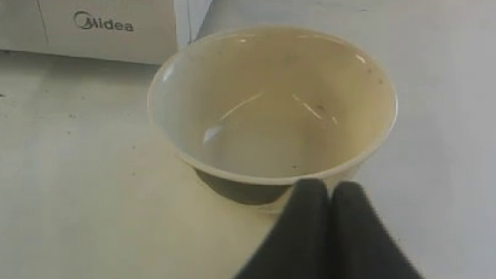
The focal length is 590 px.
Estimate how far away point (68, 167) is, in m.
0.334
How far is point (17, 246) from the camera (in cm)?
29.2
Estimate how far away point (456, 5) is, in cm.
51.1
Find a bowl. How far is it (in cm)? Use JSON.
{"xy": [273, 109], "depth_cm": 37.8}
